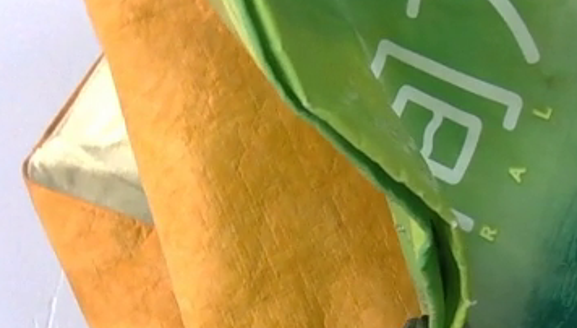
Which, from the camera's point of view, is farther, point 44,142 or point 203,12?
point 44,142

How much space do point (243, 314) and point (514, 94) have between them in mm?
93

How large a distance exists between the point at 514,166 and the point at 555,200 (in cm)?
1.2

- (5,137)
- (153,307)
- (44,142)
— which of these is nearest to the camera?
(153,307)

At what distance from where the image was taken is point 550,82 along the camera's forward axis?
0.482 ft

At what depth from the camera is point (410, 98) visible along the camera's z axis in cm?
15.1

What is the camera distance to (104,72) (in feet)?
1.260

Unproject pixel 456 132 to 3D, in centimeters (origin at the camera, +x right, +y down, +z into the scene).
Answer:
(3.6, -0.7, 14.9)

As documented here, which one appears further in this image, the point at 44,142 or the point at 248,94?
the point at 44,142

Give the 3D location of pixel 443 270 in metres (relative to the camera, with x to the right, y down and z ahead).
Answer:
(0.028, 0.019, 0.123)

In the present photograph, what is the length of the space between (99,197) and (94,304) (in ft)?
0.212

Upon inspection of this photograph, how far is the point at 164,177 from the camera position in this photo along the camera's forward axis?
0.687ft

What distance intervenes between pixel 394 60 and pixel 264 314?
8.0 centimetres

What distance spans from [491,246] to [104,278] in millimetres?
202

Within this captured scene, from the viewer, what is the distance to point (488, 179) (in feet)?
0.480

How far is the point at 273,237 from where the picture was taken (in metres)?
0.202

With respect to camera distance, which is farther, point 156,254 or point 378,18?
point 156,254

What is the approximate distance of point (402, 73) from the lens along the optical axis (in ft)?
0.497

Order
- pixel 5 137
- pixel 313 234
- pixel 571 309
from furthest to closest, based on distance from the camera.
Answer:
pixel 5 137 → pixel 313 234 → pixel 571 309

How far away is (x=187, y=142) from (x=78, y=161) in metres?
0.171

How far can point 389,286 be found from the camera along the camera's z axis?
201 mm

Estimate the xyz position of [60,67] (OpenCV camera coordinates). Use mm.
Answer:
(-130, -55, 463)

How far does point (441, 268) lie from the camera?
12.3 cm
